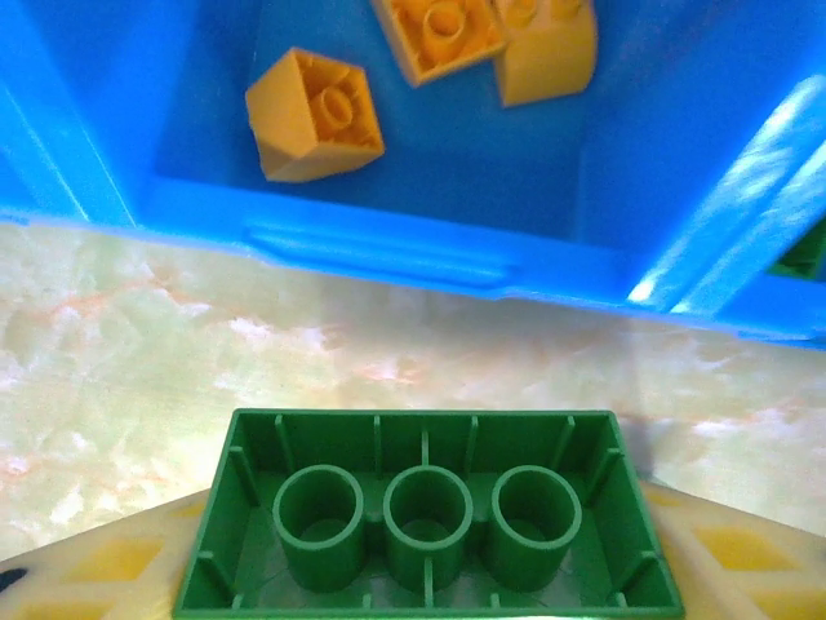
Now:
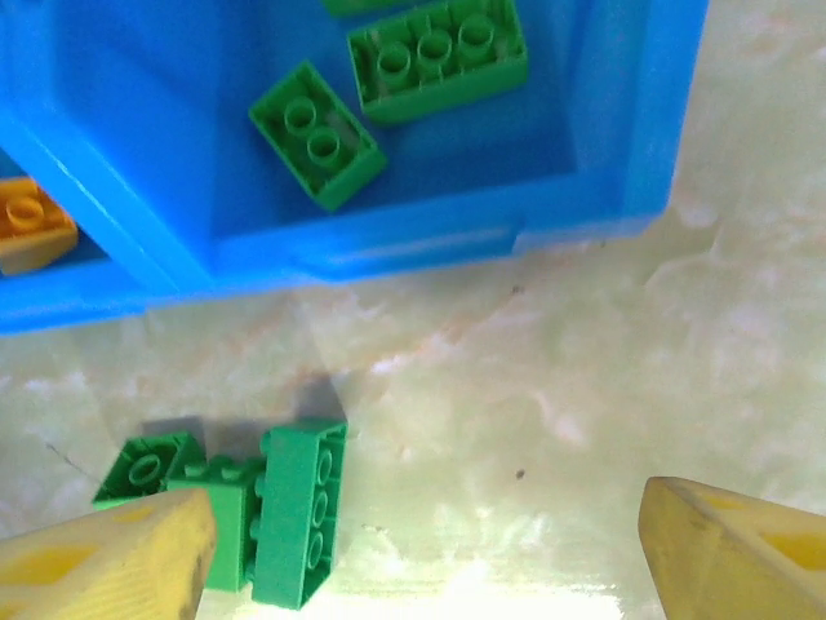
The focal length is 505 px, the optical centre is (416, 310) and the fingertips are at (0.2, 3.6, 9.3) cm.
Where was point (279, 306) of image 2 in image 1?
[606, 328]
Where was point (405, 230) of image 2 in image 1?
out of view
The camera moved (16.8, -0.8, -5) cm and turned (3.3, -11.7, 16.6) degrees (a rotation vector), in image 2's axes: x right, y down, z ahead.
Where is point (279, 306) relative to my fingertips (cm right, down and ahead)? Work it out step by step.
Same point in image 1: (606, 328)
Lens distortion: small
Corrected for the turn = (606, 328) rotated by (-3.3, 11.7, -16.6) degrees = (735, 283)
Disparity in x = 735 - 279 = 456 px
Pixels from centre = 735 - 416 = 319 px
Depth = (focal length · move right - pixels from centre · move ahead) / disparity = (505 · 16.8 - 319 · (-5)) / 456 = (8484 - (-1595)) / 456 = 10079 / 456 = 22.1 cm
Right of the camera = (x - centre x) · depth / focal length = (279 - 416) · 22.1 / 505 = -6.0 cm
Down from the camera = (y - centre y) · depth / focal length = (306 - 310) · 22.1 / 505 = -0.2 cm
Offset = (right, down, depth) - fingertips = (-6.0, -0.2, 22.1) - (0.2, 3.6, 9.3) = (-6.2, -3.8, 12.8) cm
Between the fingers? no
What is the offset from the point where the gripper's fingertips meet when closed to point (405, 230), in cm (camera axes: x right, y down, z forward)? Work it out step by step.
Same point in image 1: out of view, so can't triangulate
Depth ≈ 15.4 cm
Right of the camera = (x - centre x) · depth / focal length = (405 - 416) · 15.4 / 505 = -0.3 cm
Down from the camera = (y - centre y) · depth / focal length = (230 - 310) · 15.4 / 505 = -2.4 cm
Offset = (right, down, depth) - fingertips = (-0.3, -2.4, 15.4) - (0.2, 3.6, 9.3) = (-0.5, -6.0, 6.1) cm
Between the fingers? no
